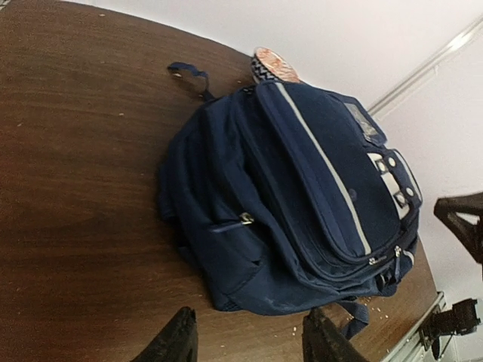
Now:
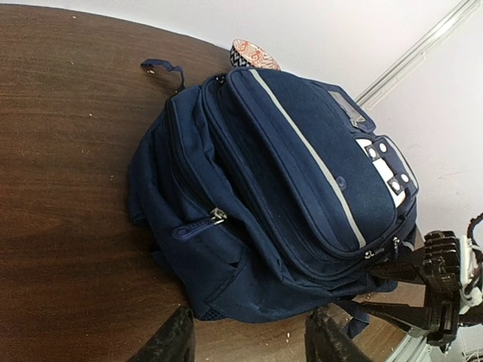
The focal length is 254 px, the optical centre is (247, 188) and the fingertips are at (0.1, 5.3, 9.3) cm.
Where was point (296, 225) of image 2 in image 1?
[311, 231]
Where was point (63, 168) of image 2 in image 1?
[96, 164]
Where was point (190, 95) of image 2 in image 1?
[223, 107]
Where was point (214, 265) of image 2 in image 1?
[238, 262]
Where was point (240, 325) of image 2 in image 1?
[253, 317]
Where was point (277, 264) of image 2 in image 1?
[294, 264]
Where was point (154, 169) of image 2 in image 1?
[188, 173]
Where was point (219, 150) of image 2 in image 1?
[248, 160]
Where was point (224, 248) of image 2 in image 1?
[248, 247]
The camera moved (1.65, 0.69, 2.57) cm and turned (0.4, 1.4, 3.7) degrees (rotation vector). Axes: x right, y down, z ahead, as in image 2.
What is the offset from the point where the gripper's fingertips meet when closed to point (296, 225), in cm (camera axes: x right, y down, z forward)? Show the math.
In image 1: (311, 231)
Lens distortion: too large to triangulate
Depth by eye ≈ 20.2 cm
Right of the camera = (x − centre x) × depth / focal length = (296 − 247) × 20.2 / 254 = 3.9 cm
Down from the camera = (y − centre y) × depth / focal length = (225 − 188) × 20.2 / 254 = 2.9 cm
From the fingertips = (right, down, depth) − fingertips = (3.9, 2.9, 20.2) − (0.1, 5.3, 9.3) = (3.8, -2.4, 10.9) cm
Between the fingers? no
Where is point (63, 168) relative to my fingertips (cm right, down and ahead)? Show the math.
In image 1: (96, 164)
Lens distortion: too large to triangulate
Depth by eye ≈ 20.9 cm
Right of the camera ≈ -18.5 cm
Down from the camera ≈ -2.0 cm
From the fingertips = (right, down, depth) − fingertips = (-18.5, -2.0, 20.9) − (0.1, 5.3, 9.3) = (-18.6, -7.3, 11.6) cm
Between the fingers? no
